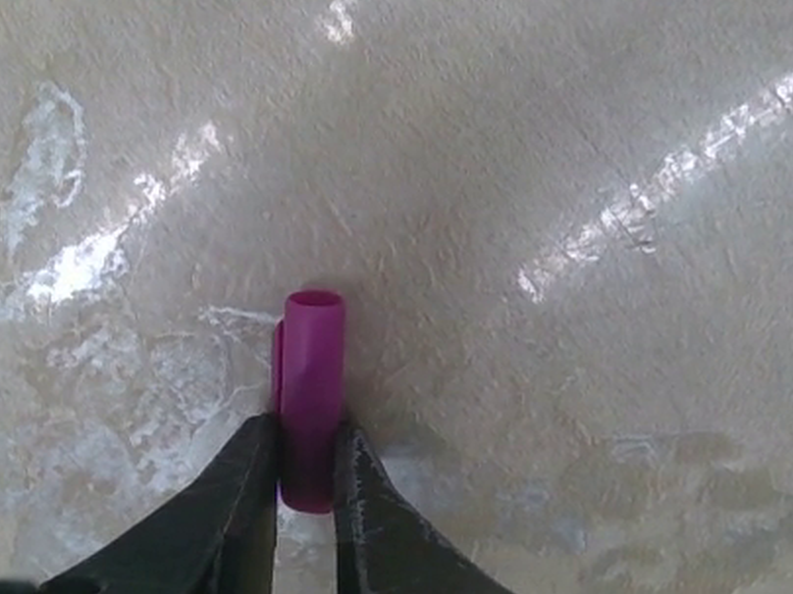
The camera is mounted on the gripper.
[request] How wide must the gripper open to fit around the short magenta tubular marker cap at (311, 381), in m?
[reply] Roughly 0.014 m.
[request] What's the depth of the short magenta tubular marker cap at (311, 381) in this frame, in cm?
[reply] 13.8 cm or so.
